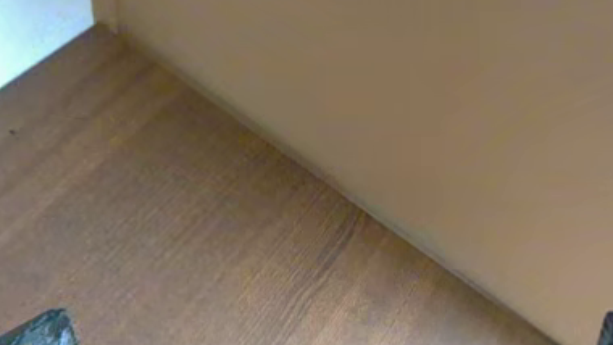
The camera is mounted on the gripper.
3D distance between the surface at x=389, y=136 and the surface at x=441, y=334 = 22 centimetres
